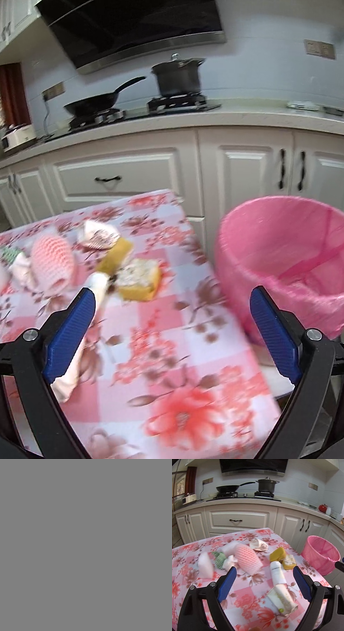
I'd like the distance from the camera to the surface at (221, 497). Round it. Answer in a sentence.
From where the picture was taken, the surface at (221, 497) is about 72 centimetres away.
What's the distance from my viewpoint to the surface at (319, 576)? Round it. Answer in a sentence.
The surface at (319, 576) has a depth from the camera of 26 centimetres.
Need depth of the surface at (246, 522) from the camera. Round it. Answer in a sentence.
In this image, the depth of the surface at (246, 522) is roughly 74 centimetres.
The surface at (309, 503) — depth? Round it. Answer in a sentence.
In camera coordinates, the surface at (309, 503) has a depth of 99 centimetres.
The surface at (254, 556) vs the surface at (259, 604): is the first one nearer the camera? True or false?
False
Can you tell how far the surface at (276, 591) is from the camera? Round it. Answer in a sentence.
The surface at (276, 591) has a depth from the camera of 20 centimetres.
